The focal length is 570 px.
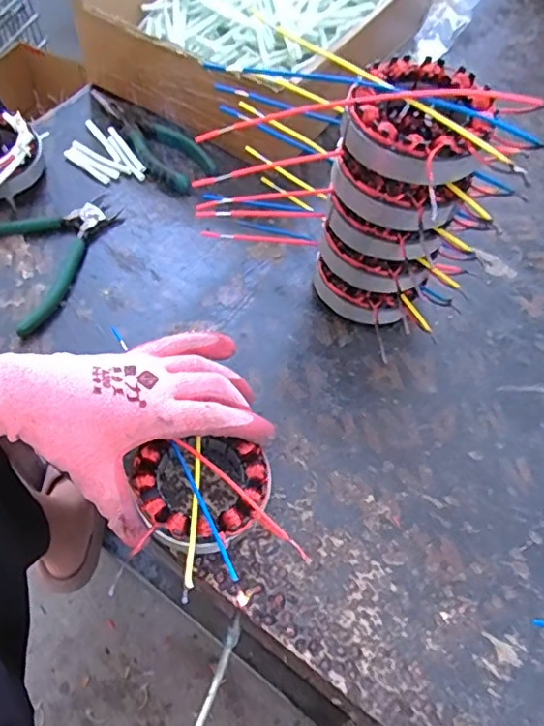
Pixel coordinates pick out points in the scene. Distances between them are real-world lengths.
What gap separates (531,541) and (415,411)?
11.2 centimetres

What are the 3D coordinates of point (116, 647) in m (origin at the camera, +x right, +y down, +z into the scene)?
(-0.233, 0.427, 0.808)

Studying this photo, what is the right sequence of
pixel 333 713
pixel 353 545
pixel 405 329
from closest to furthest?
pixel 353 545
pixel 405 329
pixel 333 713

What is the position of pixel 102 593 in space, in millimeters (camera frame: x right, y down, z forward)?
(-269, 366, 856)

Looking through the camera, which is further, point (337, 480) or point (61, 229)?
point (61, 229)

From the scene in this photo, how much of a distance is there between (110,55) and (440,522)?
0.508 meters

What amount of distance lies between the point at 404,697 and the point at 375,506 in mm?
113

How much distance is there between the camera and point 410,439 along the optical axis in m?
0.412

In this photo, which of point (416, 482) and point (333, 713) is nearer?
point (416, 482)

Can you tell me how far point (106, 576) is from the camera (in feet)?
2.867

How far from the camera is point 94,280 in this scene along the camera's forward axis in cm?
45.8

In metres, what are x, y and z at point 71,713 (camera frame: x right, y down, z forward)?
(-0.287, 0.503, 0.758)

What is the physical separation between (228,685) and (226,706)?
0.026m

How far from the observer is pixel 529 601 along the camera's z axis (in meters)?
0.359

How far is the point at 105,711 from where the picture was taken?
767mm

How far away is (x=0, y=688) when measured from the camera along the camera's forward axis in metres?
0.341

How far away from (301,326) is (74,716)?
68.4 centimetres

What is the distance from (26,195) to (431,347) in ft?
1.220

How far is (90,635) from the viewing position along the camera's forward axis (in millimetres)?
817

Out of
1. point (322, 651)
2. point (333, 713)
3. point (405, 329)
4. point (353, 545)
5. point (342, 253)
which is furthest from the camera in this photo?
point (333, 713)

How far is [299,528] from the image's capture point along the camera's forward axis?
1.210 ft

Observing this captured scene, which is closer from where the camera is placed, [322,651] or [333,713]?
[322,651]

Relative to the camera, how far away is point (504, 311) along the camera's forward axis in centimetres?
48.8
